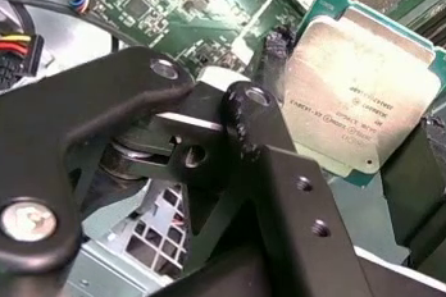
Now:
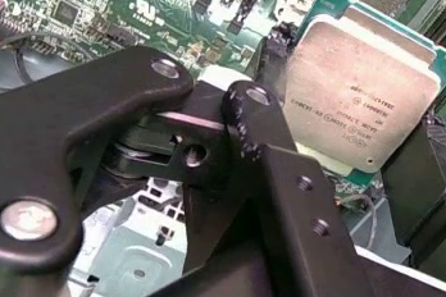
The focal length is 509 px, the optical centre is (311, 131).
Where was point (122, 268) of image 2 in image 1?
hidden
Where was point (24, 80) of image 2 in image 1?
out of view
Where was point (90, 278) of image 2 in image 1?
hidden
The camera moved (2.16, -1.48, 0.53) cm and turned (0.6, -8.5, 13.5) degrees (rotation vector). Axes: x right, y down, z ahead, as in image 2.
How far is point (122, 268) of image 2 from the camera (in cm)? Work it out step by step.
Same point in image 1: hidden, so can't triangulate
Depth by eye ≈ 27.3 cm
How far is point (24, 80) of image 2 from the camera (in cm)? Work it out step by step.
Same point in image 1: out of view, so can't triangulate
Depth by eye ≈ 29.5 cm
